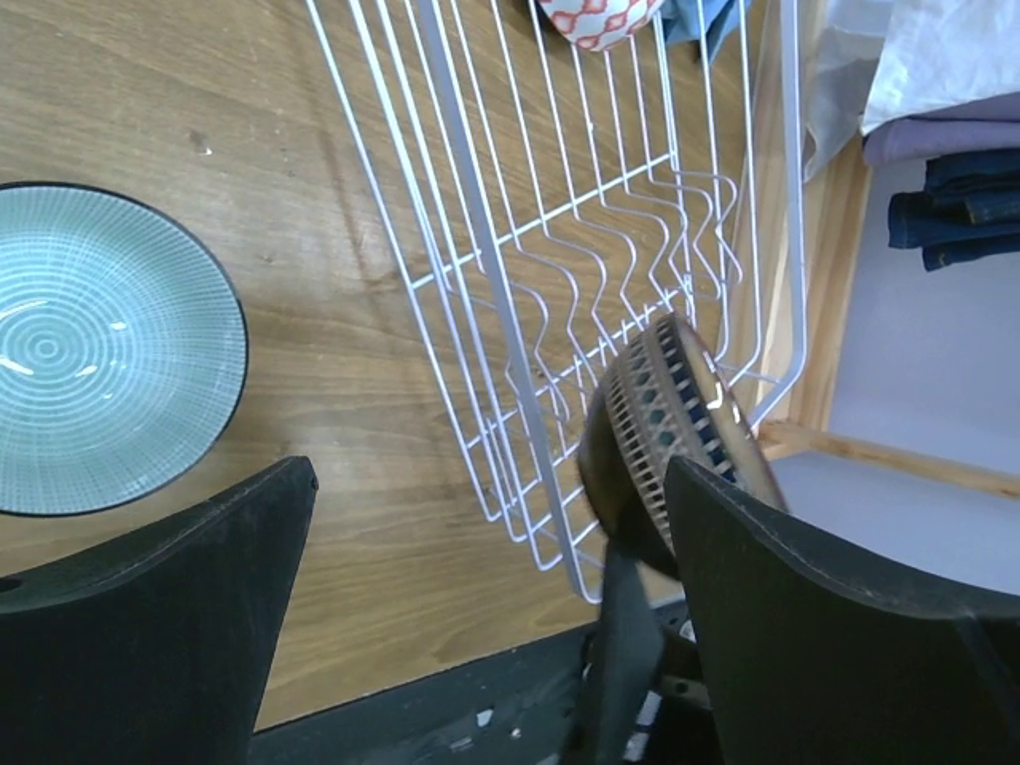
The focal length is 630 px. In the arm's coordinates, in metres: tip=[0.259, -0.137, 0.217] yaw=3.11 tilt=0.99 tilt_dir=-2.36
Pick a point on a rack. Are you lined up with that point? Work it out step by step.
Rack: pixel (568, 195)
Going straight down, the gripper lands at: (239, 383)
Error right in the image ≈ 0.267 m
Error up in the image ≈ 0.087 m
Image right, in the arm's axes = (cos(yaw), sin(yaw)) = (cos(3.11), sin(3.11)) = (-1.000, 0.032)
Image up, in the arm's axes = (-sin(yaw), cos(yaw)) = (-0.032, -1.000)
Move = error right · image right + error up · image up = 0.267 · (-1.000, 0.032) + 0.087 · (-0.032, -1.000) = (-0.270, -0.078) m
Target = tip + move = (0.259, -0.137) + (-0.270, -0.078) = (-0.011, -0.215) m
Length of the move = √((-0.270)² + (-0.078)²) = 0.281 m
Lined up (within 0.02 m)? 0.281 ≥ 0.02, so no
